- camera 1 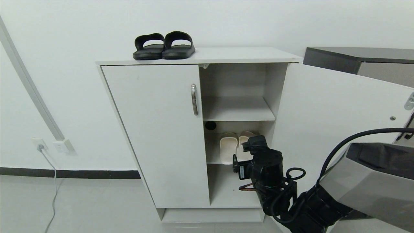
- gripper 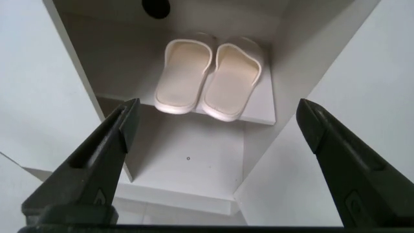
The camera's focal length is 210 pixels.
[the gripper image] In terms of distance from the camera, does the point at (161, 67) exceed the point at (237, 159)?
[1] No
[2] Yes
1
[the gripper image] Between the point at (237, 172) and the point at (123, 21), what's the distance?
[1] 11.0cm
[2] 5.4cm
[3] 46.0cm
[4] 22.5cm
3
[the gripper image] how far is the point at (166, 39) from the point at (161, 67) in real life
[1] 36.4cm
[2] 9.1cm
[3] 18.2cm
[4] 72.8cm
2
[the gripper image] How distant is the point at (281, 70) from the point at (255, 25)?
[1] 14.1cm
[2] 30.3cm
1
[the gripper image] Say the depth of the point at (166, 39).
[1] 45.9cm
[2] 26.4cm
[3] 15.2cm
1
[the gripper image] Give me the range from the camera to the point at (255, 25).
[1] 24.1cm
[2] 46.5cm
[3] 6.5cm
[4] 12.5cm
2
